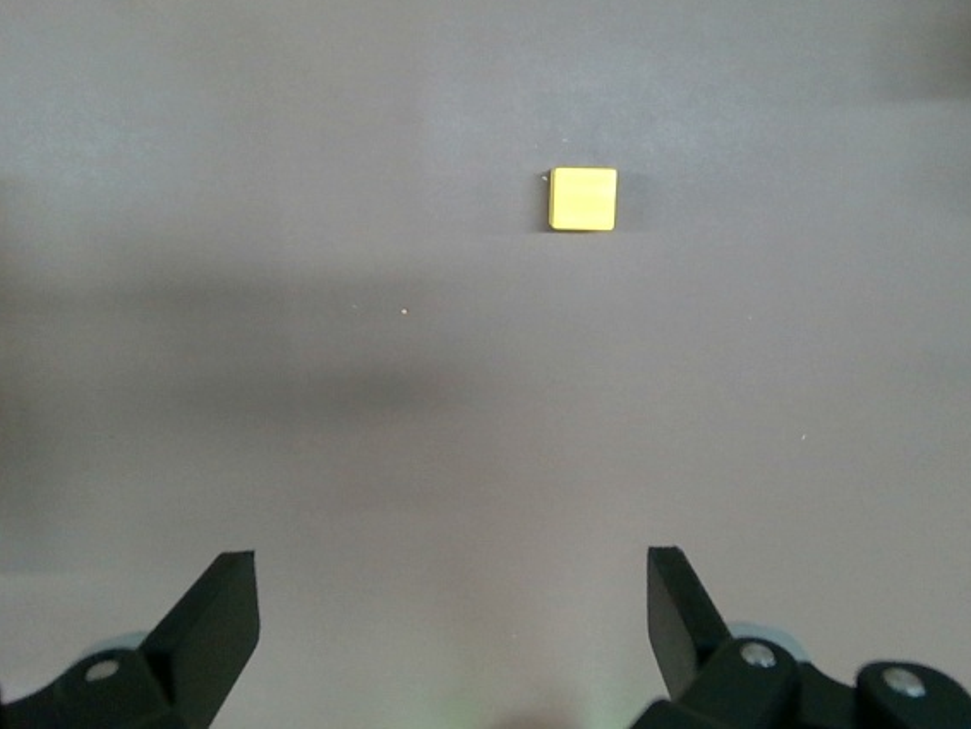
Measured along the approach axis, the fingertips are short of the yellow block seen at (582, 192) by 0.39 m.
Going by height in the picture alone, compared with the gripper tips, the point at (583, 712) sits lower.
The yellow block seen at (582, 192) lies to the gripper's right.
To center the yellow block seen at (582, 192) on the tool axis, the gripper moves 0.08 m to the right and 0.12 m up.
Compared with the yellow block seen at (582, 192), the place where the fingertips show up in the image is lower.
